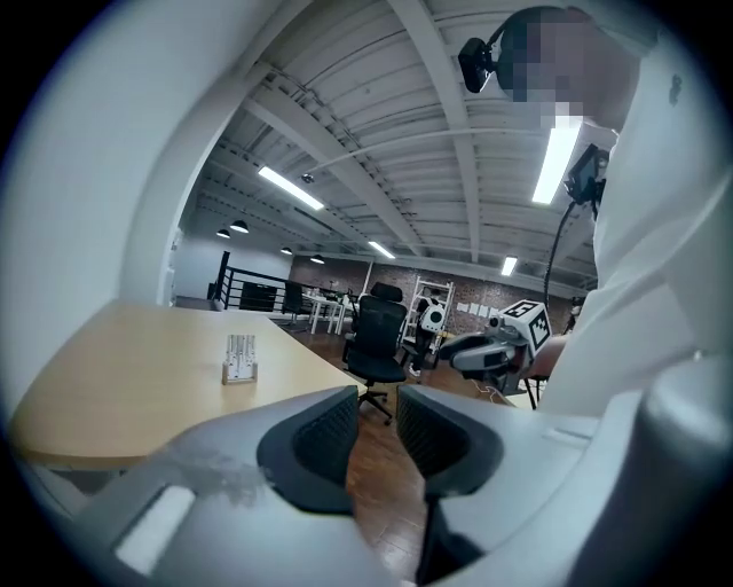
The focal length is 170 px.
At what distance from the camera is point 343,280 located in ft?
16.250

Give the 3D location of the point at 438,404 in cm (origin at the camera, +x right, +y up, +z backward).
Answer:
(3.1, -5.0, -7.0)

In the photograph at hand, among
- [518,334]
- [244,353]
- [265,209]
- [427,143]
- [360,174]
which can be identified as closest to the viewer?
[518,334]

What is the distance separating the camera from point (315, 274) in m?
4.840

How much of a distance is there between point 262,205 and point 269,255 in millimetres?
1378

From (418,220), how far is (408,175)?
1412 millimetres

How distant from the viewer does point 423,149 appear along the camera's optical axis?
185.6 centimetres

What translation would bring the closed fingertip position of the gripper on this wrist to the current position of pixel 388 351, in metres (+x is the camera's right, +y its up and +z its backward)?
(0.190, -0.541, -1.703)

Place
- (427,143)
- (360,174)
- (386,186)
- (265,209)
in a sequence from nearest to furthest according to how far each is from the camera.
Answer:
(427,143) < (360,174) < (386,186) < (265,209)

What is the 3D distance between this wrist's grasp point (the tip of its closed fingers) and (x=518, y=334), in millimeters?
288

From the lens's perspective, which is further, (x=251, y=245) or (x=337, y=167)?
(x=251, y=245)

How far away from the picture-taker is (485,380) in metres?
0.264

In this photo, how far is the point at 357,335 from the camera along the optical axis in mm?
1774

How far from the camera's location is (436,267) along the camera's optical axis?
15.969ft

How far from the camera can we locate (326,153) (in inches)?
73.49

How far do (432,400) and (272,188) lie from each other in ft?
14.534

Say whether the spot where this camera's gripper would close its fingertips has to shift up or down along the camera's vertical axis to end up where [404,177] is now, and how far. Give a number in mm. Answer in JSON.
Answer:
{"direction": "up", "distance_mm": 2031}

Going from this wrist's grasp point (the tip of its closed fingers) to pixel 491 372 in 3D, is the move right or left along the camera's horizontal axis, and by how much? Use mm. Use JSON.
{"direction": "right", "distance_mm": 207}

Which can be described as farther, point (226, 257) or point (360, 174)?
point (226, 257)

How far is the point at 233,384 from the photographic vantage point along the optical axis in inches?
16.07

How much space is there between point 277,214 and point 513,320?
17.410ft

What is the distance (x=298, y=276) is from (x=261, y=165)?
2943mm

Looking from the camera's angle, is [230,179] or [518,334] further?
[230,179]

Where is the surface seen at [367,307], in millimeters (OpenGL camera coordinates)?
(-36, -124, -1851)

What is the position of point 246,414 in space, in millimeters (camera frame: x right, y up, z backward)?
(-57, -55, -61)

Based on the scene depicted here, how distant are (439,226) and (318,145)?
301.7 cm

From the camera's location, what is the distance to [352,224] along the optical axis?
4.514 metres
